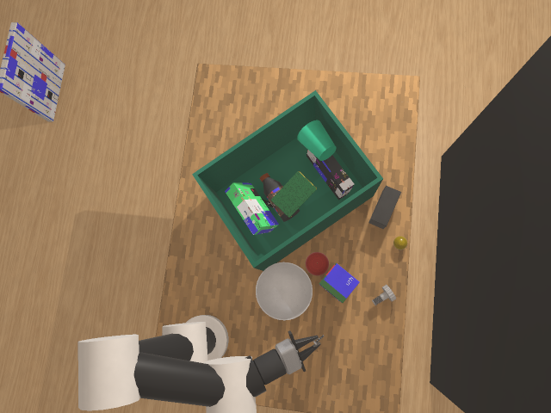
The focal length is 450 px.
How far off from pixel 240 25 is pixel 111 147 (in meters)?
0.96

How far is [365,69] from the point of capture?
7.563 feet

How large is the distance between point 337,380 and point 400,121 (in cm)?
79.6

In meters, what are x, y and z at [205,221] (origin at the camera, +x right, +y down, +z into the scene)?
(-0.218, 0.047, 1.389)

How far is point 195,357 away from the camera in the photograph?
3.567 feet

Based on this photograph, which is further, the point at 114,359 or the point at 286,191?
the point at 286,191

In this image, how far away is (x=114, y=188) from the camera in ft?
7.62

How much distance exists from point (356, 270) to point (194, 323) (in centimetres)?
50.0

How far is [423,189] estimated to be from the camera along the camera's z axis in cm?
216.3

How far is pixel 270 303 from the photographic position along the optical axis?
1313 millimetres

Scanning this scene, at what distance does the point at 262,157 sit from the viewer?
137.8cm

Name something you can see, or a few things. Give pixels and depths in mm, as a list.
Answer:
- sponge (294, 194): 1264 mm
- box (385, 207): 1273 mm

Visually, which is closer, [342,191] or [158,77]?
[342,191]

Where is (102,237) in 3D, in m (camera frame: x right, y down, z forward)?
(-0.886, 0.156, 2.281)

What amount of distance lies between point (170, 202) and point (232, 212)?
38.70 inches

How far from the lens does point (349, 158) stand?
50.29 inches

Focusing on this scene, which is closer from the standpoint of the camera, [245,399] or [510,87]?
[245,399]

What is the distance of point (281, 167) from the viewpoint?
1.39m
